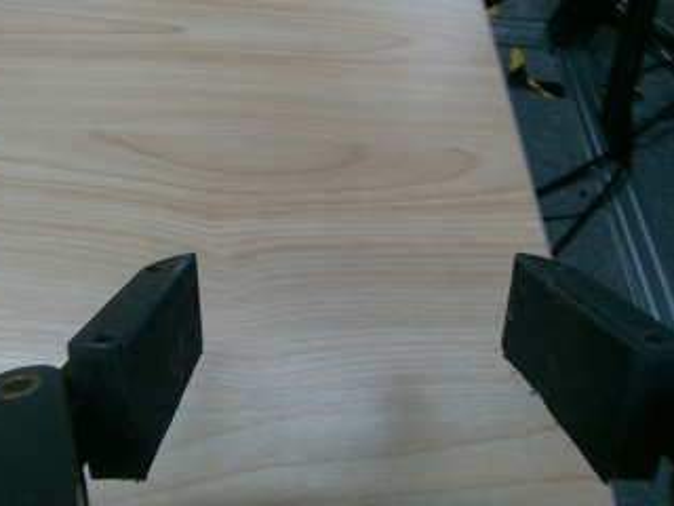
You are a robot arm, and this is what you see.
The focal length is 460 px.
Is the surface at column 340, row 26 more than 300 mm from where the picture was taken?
no
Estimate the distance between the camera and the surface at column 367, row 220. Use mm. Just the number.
159
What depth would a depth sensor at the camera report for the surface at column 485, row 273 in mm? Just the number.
156
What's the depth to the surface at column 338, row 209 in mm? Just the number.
159
